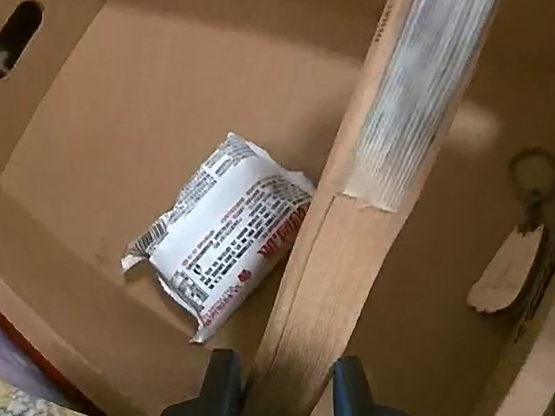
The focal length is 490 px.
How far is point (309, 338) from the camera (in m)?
0.121
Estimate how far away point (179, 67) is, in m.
0.312
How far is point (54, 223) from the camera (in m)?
0.316
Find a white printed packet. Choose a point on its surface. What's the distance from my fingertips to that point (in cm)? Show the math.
Where the fingertips would meet: at (283, 370), depth ≈ 13.1 cm
White printed packet: at (233, 224), depth ≈ 22.8 cm
Forward = object depth - fingertip depth = 22.8 - 13.1 = 9.7 cm
Right of the fingertips ≈ -2.4 cm
Down from the fingertips ≈ -4.4 cm
Distance = √(forward² + right² + down²) = √(9.7² + (-2.4)² + (-4.4)²) = 10.9 cm
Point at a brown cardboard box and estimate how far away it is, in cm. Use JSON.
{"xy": [207, 2], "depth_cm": 31.9}
